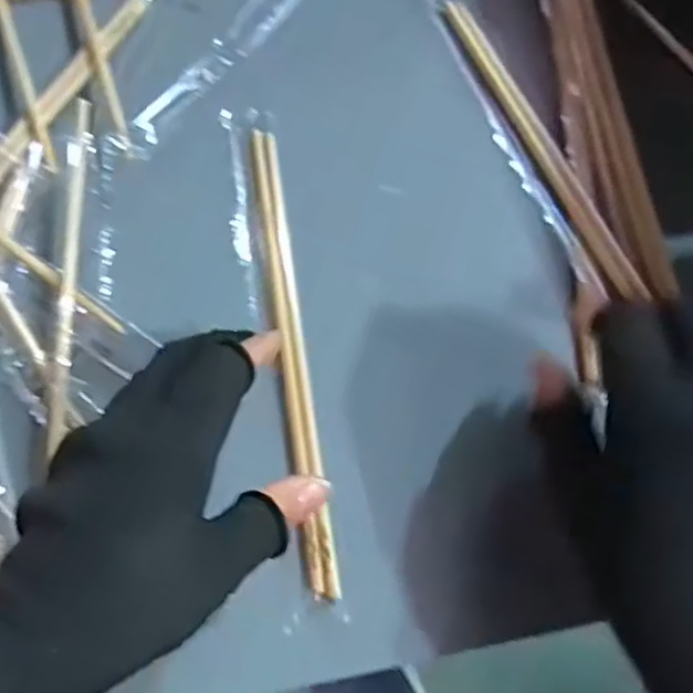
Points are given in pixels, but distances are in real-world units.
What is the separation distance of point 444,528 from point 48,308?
22.0 cm

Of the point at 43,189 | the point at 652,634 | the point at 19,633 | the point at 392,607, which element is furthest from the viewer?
the point at 43,189

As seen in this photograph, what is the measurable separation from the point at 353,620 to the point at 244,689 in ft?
0.181

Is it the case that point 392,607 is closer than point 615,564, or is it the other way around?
point 615,564

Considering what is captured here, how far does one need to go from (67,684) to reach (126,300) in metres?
0.189

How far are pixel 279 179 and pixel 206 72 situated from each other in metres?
0.076

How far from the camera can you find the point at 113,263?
375 mm

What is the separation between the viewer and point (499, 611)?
35.7 cm

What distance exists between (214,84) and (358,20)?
95 mm

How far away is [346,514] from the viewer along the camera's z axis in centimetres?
36.8

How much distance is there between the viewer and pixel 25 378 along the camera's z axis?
363mm

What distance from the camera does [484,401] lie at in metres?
0.384

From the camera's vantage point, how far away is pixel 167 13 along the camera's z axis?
426 millimetres

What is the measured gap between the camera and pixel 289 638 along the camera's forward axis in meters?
0.349

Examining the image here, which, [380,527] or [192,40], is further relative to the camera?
[192,40]

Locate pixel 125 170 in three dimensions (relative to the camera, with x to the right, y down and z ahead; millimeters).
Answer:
(-114, -91, 385)

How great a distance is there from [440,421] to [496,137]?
159mm

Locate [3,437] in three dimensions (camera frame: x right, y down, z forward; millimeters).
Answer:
(-164, 44, 358)

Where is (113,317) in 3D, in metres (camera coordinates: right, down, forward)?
(-0.116, -0.014, 0.375)

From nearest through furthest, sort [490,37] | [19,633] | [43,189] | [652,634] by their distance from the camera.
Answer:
[19,633] → [652,634] → [43,189] → [490,37]

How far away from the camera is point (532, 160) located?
41.5 centimetres

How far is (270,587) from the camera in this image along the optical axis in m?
0.354
